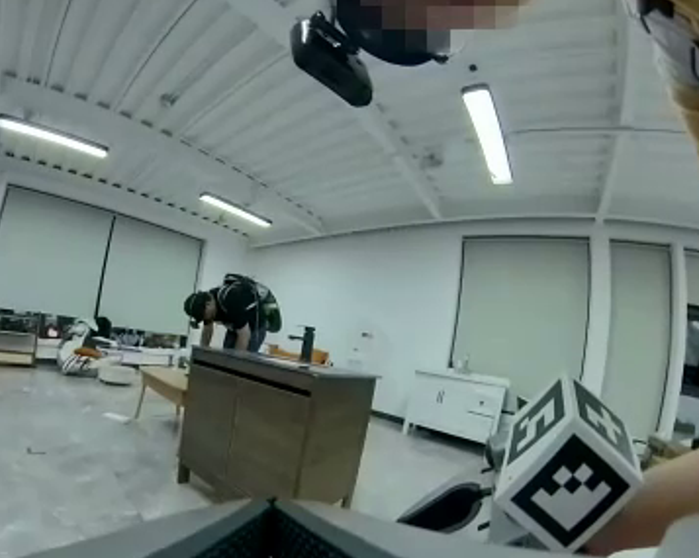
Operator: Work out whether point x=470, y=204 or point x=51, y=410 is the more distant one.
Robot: point x=470, y=204
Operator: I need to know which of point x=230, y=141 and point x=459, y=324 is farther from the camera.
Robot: point x=459, y=324
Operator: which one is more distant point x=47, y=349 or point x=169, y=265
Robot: point x=169, y=265
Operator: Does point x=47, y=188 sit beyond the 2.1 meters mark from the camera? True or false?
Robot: true
